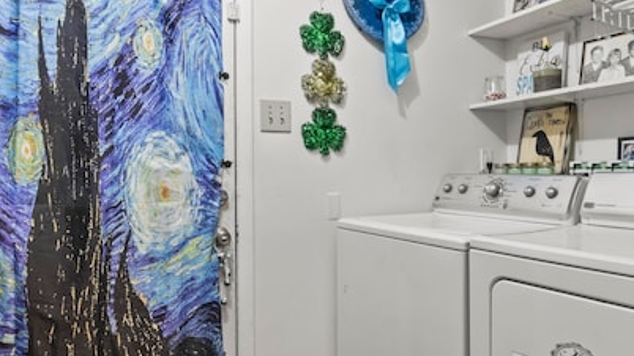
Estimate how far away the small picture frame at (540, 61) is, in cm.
228.6
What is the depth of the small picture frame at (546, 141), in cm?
226.0
